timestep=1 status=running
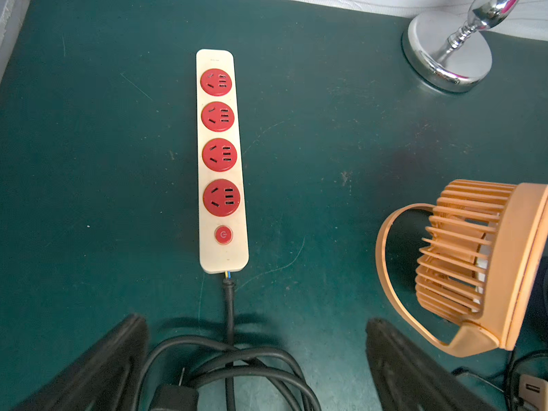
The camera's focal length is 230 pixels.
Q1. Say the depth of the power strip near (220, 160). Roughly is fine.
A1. Around 23 centimetres.

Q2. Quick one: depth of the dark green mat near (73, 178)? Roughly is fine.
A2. Around 22 centimetres.

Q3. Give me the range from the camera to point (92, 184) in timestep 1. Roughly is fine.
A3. Around 22 centimetres.

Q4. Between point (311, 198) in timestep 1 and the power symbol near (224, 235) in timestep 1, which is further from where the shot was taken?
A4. Point (311, 198) in timestep 1.

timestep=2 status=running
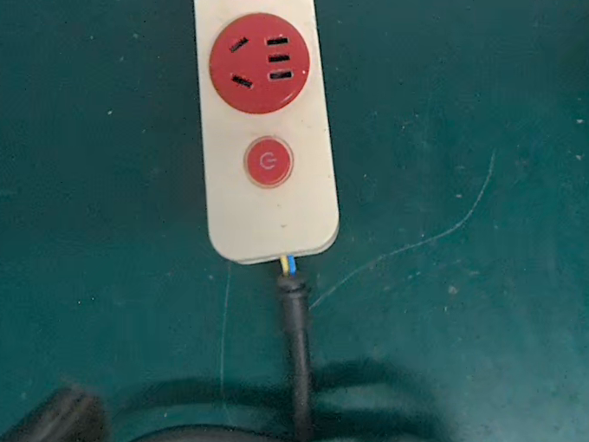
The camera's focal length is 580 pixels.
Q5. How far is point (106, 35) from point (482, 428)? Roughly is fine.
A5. Around 21 centimetres.

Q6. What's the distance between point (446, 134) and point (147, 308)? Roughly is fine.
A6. Around 13 centimetres.

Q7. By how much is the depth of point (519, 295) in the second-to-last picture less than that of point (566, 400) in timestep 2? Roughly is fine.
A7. 6 centimetres.

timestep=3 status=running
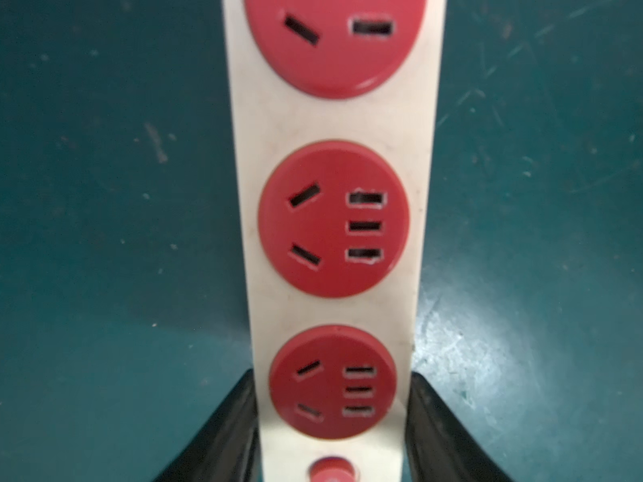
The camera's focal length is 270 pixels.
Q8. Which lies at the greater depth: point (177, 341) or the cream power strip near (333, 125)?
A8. Point (177, 341).

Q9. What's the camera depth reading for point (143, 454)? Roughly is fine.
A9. Around 12 centimetres.

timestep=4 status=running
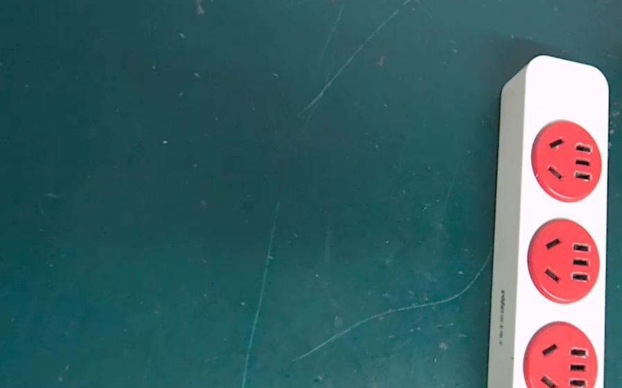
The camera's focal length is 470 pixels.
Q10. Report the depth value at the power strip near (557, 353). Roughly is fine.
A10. Around 18 centimetres.

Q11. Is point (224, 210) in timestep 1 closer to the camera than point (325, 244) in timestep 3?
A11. Nope.

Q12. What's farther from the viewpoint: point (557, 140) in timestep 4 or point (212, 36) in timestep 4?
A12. Point (212, 36) in timestep 4.

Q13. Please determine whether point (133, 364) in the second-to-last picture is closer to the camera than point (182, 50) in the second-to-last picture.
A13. Nope.

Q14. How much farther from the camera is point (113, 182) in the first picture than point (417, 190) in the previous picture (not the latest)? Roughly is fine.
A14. 17 centimetres.

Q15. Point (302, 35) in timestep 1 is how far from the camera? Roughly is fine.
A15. Around 35 centimetres.

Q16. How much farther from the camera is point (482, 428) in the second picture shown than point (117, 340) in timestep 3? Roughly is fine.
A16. 12 centimetres.

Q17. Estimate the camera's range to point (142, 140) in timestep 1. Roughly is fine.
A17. Around 25 centimetres.

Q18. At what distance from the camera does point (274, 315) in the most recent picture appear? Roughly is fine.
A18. Around 21 centimetres.

